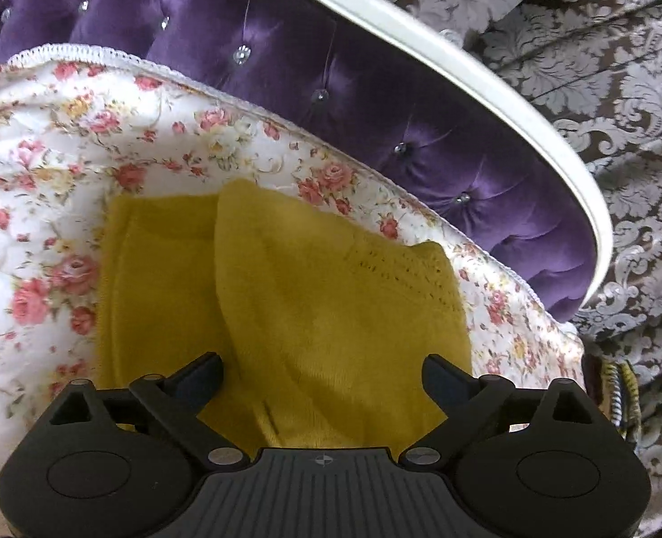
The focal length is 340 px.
By my estimate, the spot at pixel (338, 203) is twenty-eight centimetres from the camera.
By my estimate, the spot at pixel (199, 427) is seven centimetres from the camera.
By my estimate, the spot at pixel (539, 257) is forty centimetres from the camera.
By my estimate, the spot at pixel (419, 214) is thirty-three centimetres from the camera.
By my estimate, the spot at pixel (84, 75) is eighteen centimetres from the camera.
By my estimate, the spot at pixel (245, 341) is fourteen centimetres from the camera.
The spot at pixel (199, 279) has a depth from the camera of sixteen centimetres.
The Euclidean distance from the spot at pixel (199, 279) to the spot at pixel (539, 257) measures forty-three centimetres.
